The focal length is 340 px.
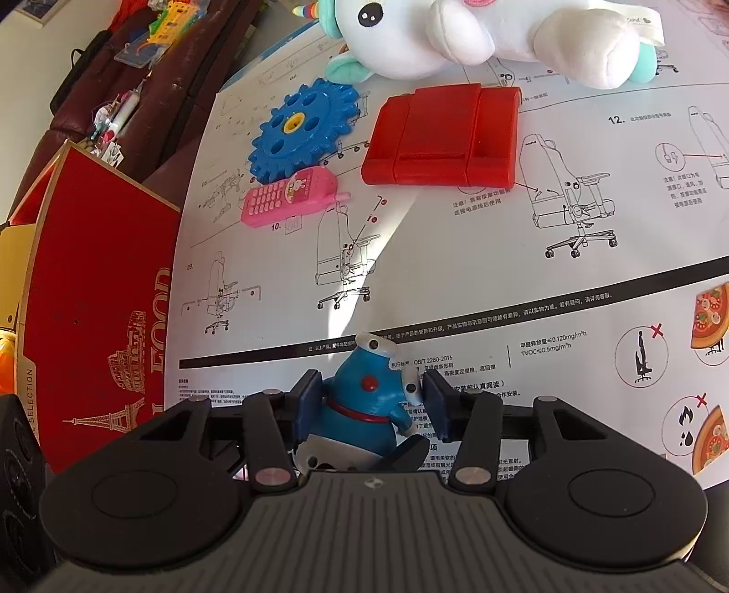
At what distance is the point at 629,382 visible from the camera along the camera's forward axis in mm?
125

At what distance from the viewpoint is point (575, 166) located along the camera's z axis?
0.16 metres

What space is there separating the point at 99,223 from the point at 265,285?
18.6 centimetres

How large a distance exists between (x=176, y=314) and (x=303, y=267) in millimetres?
180

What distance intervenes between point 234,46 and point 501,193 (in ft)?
6.52

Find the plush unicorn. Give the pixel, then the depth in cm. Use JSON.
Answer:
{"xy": [455, 32], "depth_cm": 13.5}

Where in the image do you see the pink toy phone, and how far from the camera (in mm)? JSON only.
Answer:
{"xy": [291, 195], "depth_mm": 241}

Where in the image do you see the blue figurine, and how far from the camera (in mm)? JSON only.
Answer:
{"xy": [364, 402], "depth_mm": 126}

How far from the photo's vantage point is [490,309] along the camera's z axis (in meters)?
0.17

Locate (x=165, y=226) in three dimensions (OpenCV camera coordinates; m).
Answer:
(-0.238, -0.077, 0.329)

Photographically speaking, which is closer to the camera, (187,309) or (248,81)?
(187,309)

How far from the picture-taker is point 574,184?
0.519 ft

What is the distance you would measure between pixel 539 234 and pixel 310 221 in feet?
0.52

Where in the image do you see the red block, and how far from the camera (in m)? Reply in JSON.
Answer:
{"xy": [442, 136], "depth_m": 0.186}

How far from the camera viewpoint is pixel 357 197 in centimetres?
22.9

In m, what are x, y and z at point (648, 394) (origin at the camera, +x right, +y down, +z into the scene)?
(0.129, 0.047, 0.118)

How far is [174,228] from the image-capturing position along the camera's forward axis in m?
0.34

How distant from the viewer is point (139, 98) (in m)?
1.12

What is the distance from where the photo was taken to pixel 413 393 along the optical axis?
0.13 m

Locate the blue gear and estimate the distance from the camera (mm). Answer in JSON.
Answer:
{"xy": [302, 132], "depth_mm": 259}

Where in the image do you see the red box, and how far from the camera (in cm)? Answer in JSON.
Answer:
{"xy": [95, 292], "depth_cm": 23.1}

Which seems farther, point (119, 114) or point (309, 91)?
point (119, 114)

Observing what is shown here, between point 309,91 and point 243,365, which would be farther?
point 309,91
